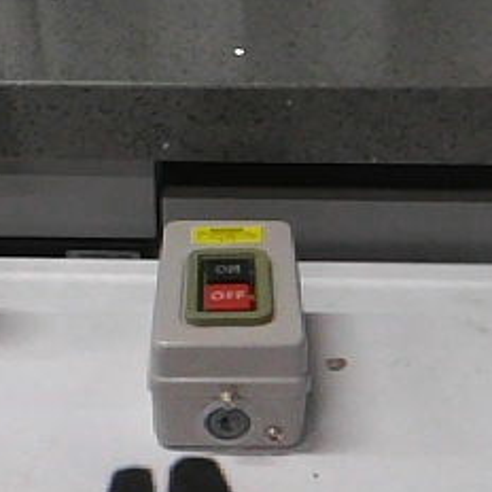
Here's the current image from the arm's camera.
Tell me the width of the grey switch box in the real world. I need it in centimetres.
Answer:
Just about 5 centimetres.
